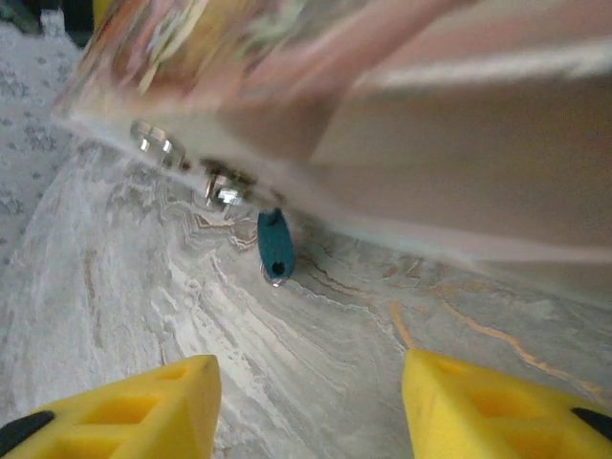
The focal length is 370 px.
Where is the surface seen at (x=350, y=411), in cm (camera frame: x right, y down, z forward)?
(1.3, 5.6, 11.5)

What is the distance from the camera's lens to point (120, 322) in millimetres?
239

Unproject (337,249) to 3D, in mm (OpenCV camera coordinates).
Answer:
(11, 7, 144)

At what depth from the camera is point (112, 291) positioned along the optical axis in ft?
0.872

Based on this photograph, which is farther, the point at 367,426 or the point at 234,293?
the point at 234,293

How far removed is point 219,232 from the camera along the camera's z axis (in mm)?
202

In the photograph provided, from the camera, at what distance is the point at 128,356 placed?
0.216m

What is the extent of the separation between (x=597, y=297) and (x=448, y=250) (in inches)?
1.28

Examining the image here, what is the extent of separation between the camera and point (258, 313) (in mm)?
158

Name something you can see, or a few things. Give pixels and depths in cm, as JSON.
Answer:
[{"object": "padlock", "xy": [275, 247], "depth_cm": 13.5}, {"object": "metal clasp", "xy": [222, 192], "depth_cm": 10.5}]

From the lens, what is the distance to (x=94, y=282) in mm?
294

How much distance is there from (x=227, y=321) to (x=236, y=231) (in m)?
0.046

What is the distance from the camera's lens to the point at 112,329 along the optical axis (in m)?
0.243

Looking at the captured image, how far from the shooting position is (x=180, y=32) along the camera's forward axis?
0.296 ft

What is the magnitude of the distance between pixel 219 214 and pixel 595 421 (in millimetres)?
181

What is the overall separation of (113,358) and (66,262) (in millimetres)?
183

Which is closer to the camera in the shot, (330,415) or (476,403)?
(476,403)

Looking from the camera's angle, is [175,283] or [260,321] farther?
[175,283]
